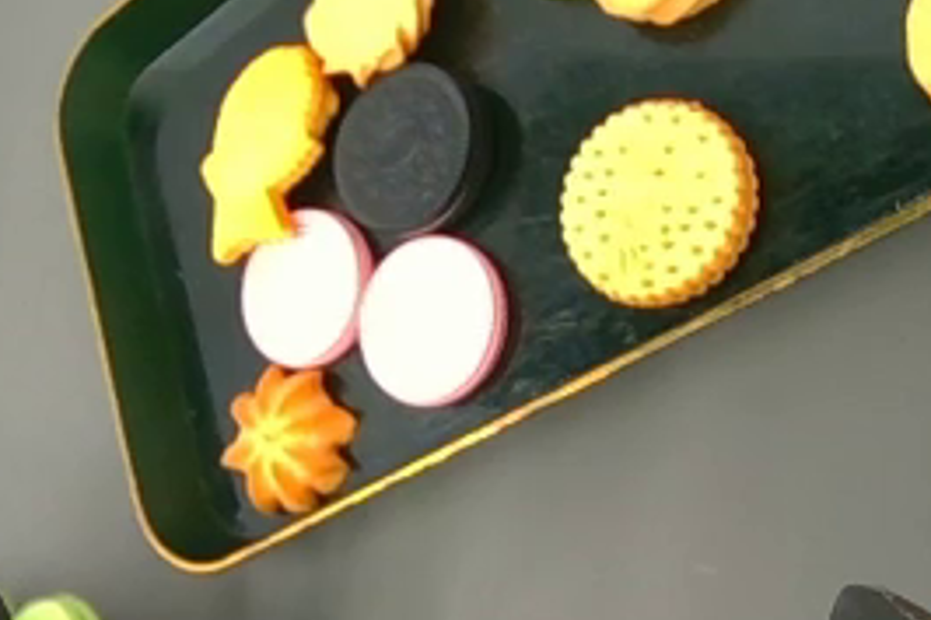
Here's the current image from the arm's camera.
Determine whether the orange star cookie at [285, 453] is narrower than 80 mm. yes
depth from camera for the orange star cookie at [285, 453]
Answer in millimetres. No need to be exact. 376 mm
